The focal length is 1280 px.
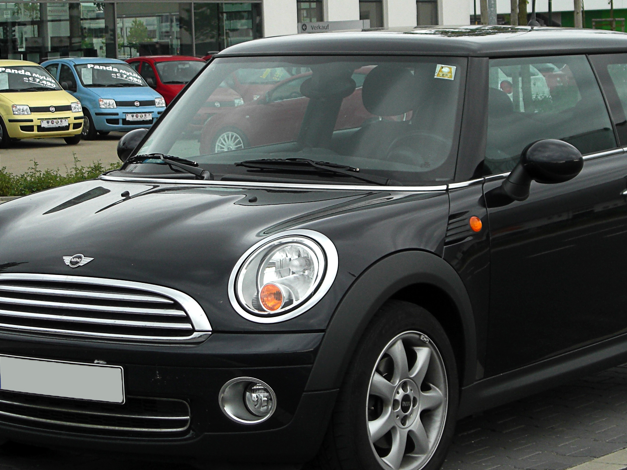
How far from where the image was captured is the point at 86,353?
4145mm

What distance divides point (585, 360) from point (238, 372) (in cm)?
184

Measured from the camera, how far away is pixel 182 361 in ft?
13.3

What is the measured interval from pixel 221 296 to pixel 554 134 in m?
1.85

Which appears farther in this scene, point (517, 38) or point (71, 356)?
point (517, 38)

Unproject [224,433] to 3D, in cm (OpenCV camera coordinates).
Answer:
(-29, 64, 413)

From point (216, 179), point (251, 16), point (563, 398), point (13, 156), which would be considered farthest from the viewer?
point (251, 16)

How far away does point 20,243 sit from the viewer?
179 inches

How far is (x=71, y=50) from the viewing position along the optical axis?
35.0 metres

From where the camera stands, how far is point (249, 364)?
404 centimetres

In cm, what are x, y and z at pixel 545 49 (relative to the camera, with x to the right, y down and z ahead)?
(100, -79, 545)

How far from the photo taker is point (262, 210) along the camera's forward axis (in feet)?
14.7

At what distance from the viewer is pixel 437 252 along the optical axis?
14.9ft

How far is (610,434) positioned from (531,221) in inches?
42.7

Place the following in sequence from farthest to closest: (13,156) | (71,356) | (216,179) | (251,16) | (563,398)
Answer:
(251,16)
(13,156)
(563,398)
(216,179)
(71,356)

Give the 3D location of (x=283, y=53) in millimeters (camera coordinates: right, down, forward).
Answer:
(-126, -771, 5428)

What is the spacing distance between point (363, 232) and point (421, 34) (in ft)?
4.36

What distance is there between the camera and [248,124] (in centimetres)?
531

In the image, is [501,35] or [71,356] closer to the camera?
[71,356]

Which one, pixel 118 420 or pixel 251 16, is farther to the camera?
pixel 251 16

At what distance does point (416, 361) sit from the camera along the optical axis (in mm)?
4465

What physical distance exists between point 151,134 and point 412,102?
1313 millimetres

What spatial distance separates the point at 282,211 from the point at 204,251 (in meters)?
0.37
